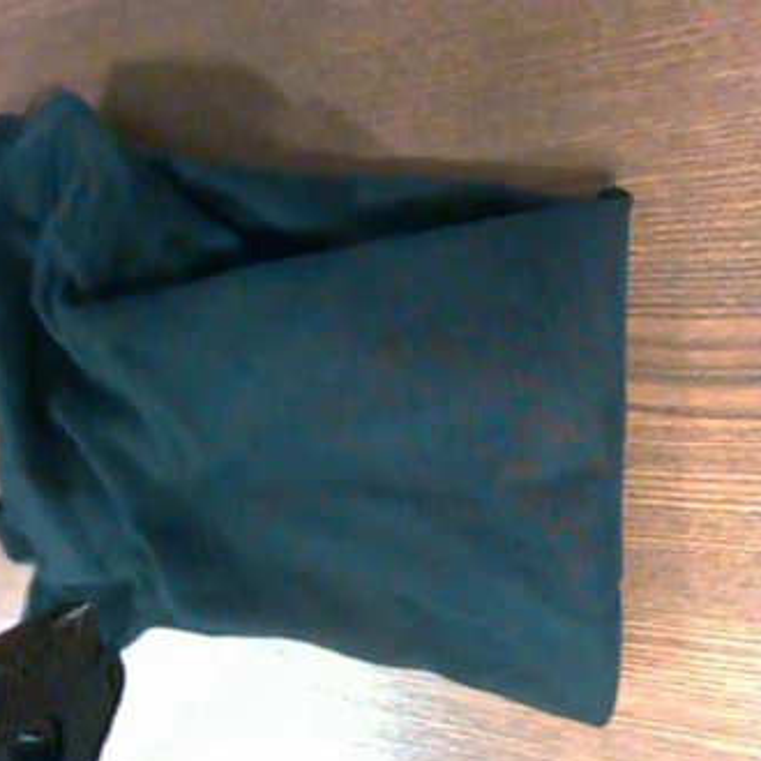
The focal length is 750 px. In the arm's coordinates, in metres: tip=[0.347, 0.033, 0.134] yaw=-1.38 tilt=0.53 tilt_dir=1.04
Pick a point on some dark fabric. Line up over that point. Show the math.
Dark fabric: pixel (307, 358)
Spot straight below the gripper: (655, 490)
Gap right in the picture ~ -0.104 m
Gap up in the picture ~ 0.040 m
Picture right, in the arm's axes = (cos(yaw), sin(yaw)) = (cos(-1.38), sin(-1.38)) = (0.190, -0.982)
Picture up, in the arm's axes = (-sin(yaw), cos(yaw)) = (0.982, 0.190)
Move = gap right * picture right + gap up * picture up = -0.104 * (0.190, -0.982) + 0.040 * (0.982, 0.190) = (0.020, 0.110) m
Goal = tip + move = (0.347, 0.033) + (0.020, 0.110) = (0.367, 0.143) m
Distance to move = sqrt(0.020**2 + 0.110**2) = 0.112 m
Lined up before moving (within 0.02 m)? 0.112 >= 0.02, so no
